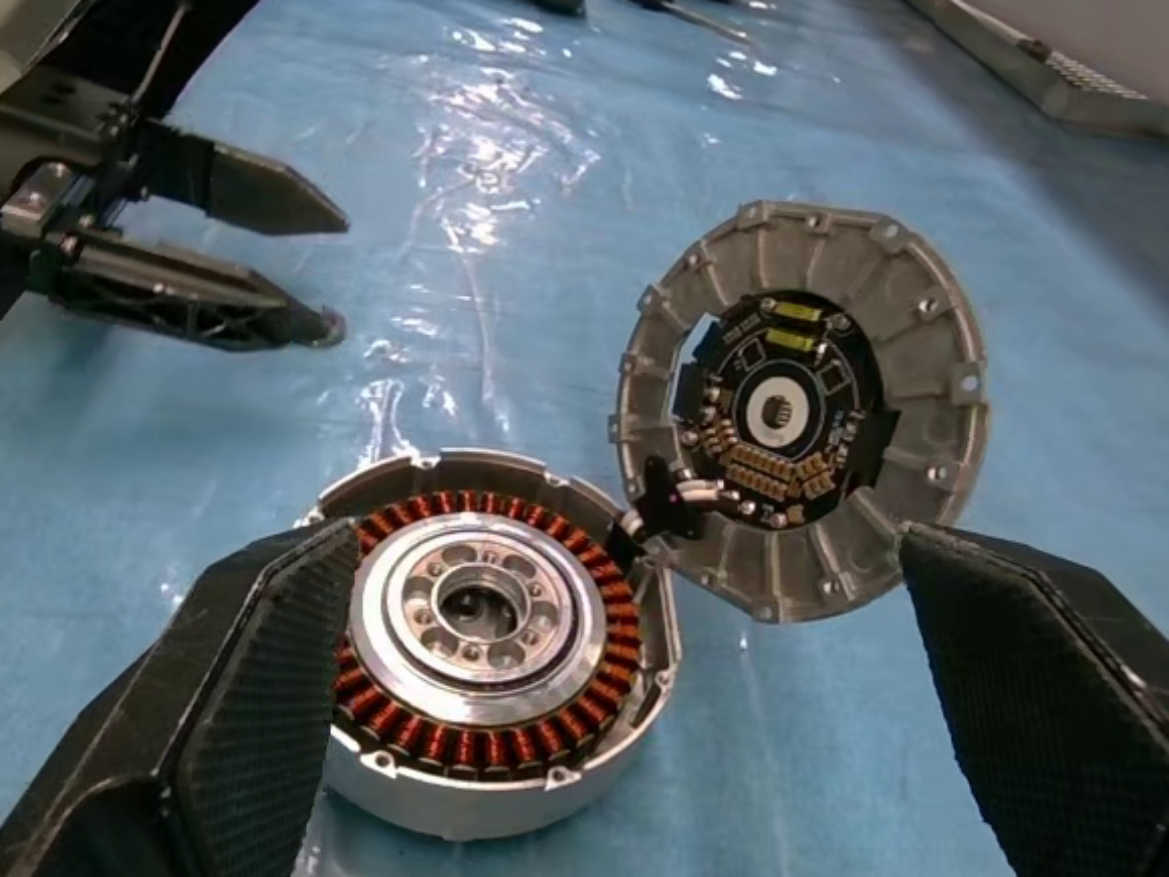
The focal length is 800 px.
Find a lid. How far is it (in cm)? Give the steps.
Position in the image: (819, 420)
Opposite edges: (775, 620), (825, 208)
Apparent size = sqrt((825 - 775)**2 + (620 - 208)**2) = 415 px
Physical size ~ 8.8 cm
Distance = focal length * physical size / apparent size = 800 * 8.8 / 415 = 17.0 cm
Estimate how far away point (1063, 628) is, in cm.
7.1
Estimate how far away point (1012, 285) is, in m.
0.45
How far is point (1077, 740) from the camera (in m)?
0.07
